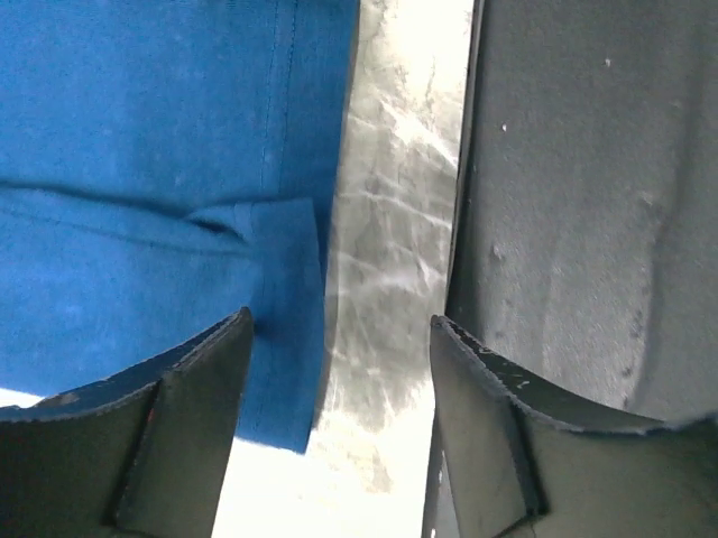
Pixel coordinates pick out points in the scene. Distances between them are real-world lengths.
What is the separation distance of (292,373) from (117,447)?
0.318 ft

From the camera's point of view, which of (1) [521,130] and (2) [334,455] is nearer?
(1) [521,130]

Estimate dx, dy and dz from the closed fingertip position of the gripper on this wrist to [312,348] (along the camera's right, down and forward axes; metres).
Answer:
(-0.011, 0.010, 0.013)

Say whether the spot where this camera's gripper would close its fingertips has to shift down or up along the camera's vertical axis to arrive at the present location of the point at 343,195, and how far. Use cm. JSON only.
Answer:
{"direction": "up", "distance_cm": 4.4}

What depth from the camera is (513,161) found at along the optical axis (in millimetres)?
146

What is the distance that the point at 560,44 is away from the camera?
13.8cm

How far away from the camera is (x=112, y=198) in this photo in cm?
16.0

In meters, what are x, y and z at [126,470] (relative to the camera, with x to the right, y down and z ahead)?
(-0.038, 0.032, 0.071)

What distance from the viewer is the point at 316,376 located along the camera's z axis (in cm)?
16.4

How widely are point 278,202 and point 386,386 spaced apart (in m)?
0.078

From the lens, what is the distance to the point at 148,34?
5.85 inches

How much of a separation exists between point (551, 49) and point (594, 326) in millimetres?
93

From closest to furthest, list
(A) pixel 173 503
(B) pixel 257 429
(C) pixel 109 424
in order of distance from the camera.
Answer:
(C) pixel 109 424 → (A) pixel 173 503 → (B) pixel 257 429

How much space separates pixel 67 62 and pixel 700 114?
212mm

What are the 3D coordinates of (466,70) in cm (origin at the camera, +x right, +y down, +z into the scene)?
(3.6, -6.6, 14.3)

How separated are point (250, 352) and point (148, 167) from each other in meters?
0.076

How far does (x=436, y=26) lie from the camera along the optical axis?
14.1 cm

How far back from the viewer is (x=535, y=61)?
14.0 cm

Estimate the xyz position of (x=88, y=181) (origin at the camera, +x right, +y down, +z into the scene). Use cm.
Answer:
(-9.9, -3.3, 15.9)

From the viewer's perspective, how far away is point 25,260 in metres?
0.166

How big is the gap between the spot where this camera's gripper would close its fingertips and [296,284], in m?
0.022

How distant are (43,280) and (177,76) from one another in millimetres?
94

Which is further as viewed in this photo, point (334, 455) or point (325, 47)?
point (334, 455)

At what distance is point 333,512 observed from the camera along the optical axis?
0.584 ft

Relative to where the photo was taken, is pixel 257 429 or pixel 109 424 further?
pixel 257 429

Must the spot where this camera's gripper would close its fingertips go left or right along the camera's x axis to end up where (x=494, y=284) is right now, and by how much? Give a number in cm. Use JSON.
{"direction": "right", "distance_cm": 5.4}

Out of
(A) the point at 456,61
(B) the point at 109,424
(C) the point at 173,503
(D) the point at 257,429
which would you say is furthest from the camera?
(D) the point at 257,429
